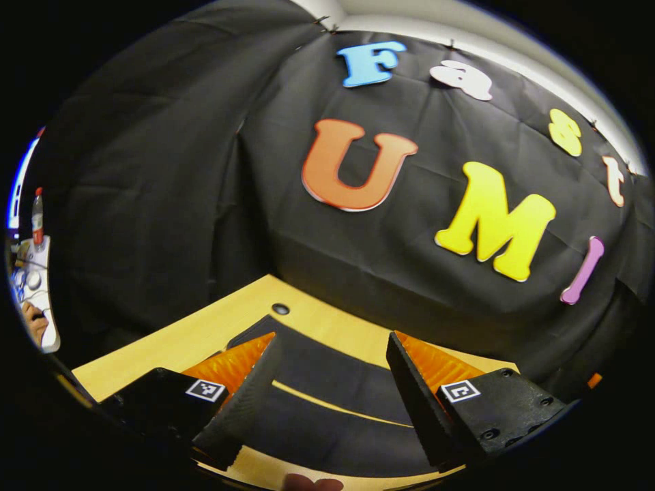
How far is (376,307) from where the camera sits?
61.8cm

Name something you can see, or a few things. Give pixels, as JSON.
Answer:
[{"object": "bottle", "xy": [37, 208]}]

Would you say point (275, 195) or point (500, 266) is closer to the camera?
point (500, 266)

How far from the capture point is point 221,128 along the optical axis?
1.826 ft

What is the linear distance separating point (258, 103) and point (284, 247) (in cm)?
58.0

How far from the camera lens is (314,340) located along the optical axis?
1.493 ft

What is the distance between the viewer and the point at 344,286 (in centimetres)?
64.0

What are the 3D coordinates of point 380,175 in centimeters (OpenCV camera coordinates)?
(13.9, -21.3, 54.5)

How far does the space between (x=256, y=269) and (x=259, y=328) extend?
364 millimetres

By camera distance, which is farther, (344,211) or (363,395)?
(344,211)

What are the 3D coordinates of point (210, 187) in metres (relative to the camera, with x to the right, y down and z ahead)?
(-0.388, -0.218, 0.626)

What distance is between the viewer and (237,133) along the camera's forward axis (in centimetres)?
60.9

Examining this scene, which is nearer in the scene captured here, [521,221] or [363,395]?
[363,395]

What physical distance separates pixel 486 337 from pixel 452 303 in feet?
0.755

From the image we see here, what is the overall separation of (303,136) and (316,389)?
0.723 metres

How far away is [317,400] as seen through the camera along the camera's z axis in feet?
0.903

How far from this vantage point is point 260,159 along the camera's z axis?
24.65 inches

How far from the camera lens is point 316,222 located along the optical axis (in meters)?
0.623
